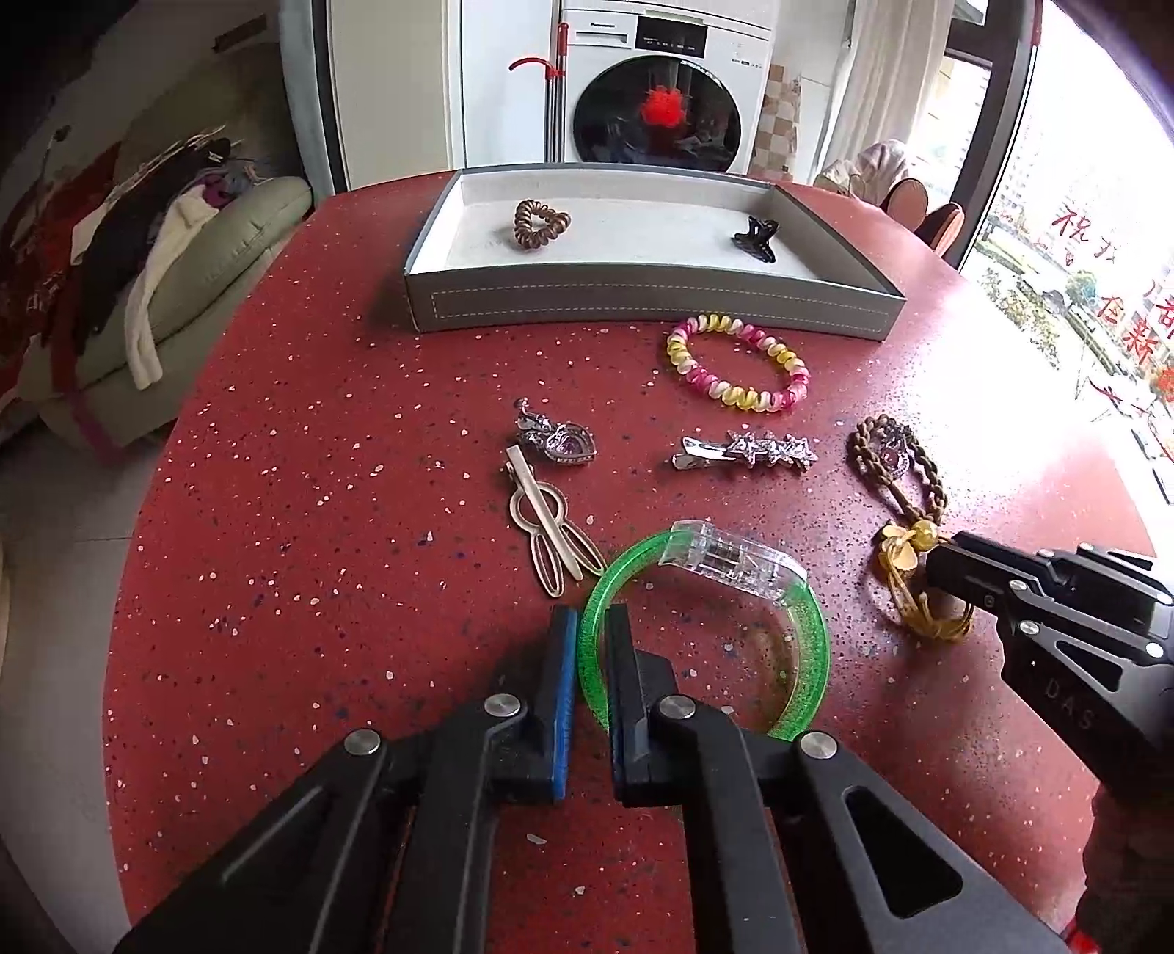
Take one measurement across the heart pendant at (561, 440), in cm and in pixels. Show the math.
Actual span ≈ 3.3 cm
Edge pixels: (517, 419), (594, 457)
Span in the image = √((594 − 517)² + (457 − 419)²) = 86 px
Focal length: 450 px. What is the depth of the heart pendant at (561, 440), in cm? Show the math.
Depth = focal length × actual span / span in the image = 450 × 3.3 / 86 = 17.3 cm
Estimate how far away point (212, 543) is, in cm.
14.1
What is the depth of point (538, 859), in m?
0.095
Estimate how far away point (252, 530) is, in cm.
14.7
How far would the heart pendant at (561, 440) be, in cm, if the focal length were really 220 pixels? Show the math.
Depth = focal length × actual span / span in the image = 220 × 3.3 / 86 = 8.4 cm
